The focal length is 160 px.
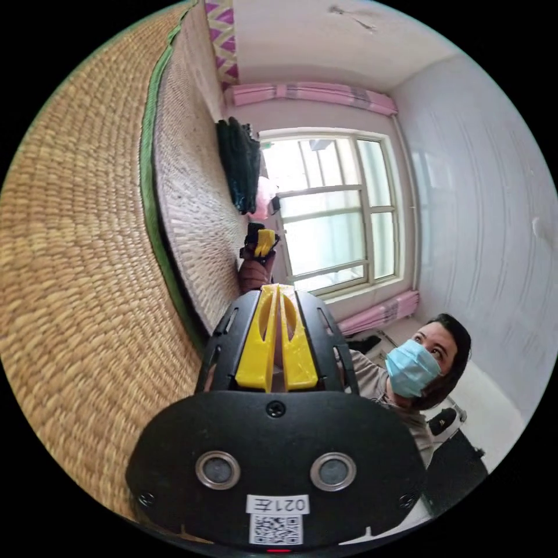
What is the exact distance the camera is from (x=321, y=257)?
2.928 meters

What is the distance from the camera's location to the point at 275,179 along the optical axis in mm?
2360

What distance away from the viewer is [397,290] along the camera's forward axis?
3.063 metres

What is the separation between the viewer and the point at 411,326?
3077mm

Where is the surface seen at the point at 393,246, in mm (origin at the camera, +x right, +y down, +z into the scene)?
(2451, -790, 2981)

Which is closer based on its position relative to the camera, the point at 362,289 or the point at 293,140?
the point at 293,140

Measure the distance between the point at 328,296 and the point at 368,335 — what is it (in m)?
1.352

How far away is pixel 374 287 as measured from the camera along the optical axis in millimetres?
2984

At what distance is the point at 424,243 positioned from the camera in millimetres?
2523

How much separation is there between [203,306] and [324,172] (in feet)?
9.898

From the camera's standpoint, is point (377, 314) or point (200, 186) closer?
point (200, 186)

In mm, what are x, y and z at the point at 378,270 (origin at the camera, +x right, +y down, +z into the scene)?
(2114, -276, 3137)

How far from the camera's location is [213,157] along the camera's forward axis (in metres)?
0.647

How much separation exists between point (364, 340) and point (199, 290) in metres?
3.636

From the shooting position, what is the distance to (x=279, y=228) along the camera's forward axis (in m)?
2.526

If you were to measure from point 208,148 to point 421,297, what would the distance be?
4.423 meters

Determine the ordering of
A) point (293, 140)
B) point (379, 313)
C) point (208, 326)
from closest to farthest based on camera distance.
1. point (208, 326)
2. point (293, 140)
3. point (379, 313)

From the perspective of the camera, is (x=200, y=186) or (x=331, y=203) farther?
(x=331, y=203)

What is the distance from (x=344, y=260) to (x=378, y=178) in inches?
71.77

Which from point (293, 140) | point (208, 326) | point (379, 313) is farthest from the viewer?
point (379, 313)

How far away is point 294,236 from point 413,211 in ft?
8.437

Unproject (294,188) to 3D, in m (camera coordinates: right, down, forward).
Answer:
(0.246, -1.578, 2.459)

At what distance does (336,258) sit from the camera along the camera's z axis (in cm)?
297.6
